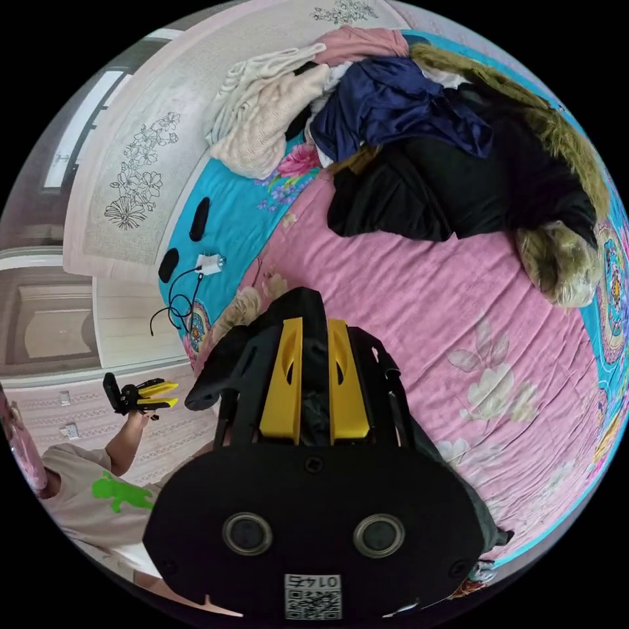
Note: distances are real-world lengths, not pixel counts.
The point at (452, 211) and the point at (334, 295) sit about 26 centimeters from each other.
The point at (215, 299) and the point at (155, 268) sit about 58 centimeters from each other.
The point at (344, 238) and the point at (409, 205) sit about 14 centimeters from each other.
